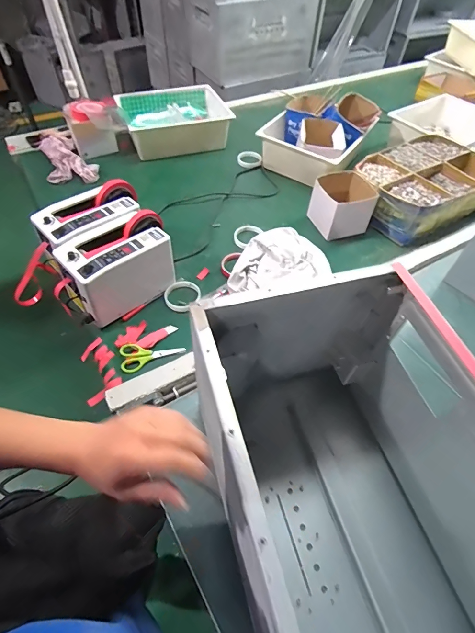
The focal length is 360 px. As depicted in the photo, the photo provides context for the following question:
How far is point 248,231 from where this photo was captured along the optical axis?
3.293 feet

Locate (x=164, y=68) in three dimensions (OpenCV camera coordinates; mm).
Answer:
(-455, -1547, 2240)

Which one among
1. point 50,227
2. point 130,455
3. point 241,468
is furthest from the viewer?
point 50,227

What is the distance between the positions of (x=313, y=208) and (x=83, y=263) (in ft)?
2.090

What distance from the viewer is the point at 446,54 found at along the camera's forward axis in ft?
5.424

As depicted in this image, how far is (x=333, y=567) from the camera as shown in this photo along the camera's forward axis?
547mm

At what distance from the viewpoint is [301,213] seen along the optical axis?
1086 millimetres

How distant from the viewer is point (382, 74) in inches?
70.18

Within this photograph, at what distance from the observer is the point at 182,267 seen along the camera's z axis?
0.906m

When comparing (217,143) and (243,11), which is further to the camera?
(243,11)

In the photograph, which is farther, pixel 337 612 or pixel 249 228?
pixel 249 228

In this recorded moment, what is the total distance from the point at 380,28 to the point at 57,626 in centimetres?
267.9

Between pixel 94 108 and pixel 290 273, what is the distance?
907mm

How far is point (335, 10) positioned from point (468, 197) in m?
1.417

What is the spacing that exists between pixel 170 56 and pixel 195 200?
1.552 m

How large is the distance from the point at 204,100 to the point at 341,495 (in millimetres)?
1408

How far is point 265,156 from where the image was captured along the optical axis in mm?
1201

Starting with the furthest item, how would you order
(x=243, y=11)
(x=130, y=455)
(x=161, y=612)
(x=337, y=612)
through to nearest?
(x=243, y=11) > (x=161, y=612) > (x=337, y=612) > (x=130, y=455)

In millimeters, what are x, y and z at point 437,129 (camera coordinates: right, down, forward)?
(789, -738, 1420)

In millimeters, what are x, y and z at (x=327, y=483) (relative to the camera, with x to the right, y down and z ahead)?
(154, 287, 618)

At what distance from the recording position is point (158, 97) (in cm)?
133.1

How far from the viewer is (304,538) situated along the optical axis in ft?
1.866

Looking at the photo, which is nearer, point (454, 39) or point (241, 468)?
point (241, 468)
